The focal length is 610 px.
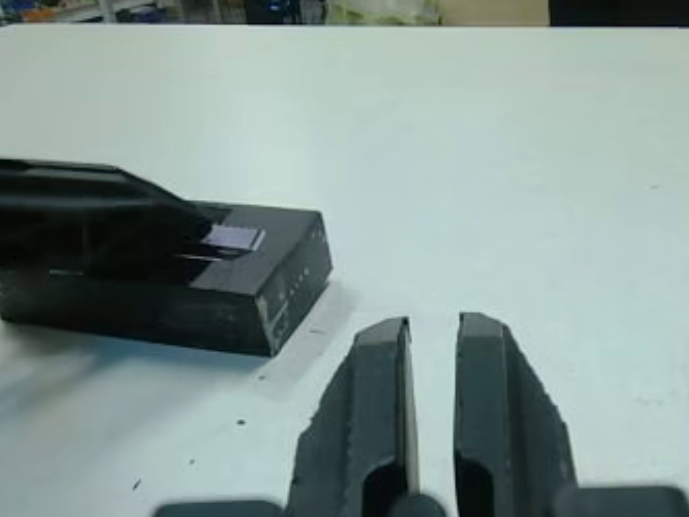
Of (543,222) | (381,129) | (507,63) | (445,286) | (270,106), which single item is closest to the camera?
(445,286)

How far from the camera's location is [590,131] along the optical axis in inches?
15.10

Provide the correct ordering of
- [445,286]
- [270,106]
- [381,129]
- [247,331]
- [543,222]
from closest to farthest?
1. [247,331]
2. [445,286]
3. [543,222]
4. [381,129]
5. [270,106]

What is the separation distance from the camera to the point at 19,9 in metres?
4.220

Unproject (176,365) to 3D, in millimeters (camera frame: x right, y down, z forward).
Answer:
(-56, 36, 214)

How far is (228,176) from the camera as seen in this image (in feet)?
1.222

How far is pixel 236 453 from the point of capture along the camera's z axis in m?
0.172

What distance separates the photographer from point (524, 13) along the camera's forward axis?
2564mm

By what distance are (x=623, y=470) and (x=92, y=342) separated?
185 mm

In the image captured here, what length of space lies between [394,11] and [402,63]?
86.87 inches

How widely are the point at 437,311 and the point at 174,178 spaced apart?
209mm

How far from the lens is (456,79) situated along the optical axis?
0.520 m

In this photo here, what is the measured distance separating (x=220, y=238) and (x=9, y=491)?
105 millimetres

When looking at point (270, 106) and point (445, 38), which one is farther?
point (445, 38)

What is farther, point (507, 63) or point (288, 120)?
point (507, 63)

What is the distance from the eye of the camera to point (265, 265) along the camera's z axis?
219 millimetres

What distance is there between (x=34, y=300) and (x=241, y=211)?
8.1 cm

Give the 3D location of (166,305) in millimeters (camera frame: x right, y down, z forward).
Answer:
(-60, 17, 220)

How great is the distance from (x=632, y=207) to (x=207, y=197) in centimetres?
21.6

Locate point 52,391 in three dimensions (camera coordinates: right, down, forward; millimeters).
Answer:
(-94, 44, 210)

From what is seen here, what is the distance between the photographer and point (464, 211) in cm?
29.8

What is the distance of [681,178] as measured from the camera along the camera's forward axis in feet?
1.004

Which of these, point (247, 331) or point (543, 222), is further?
point (543, 222)
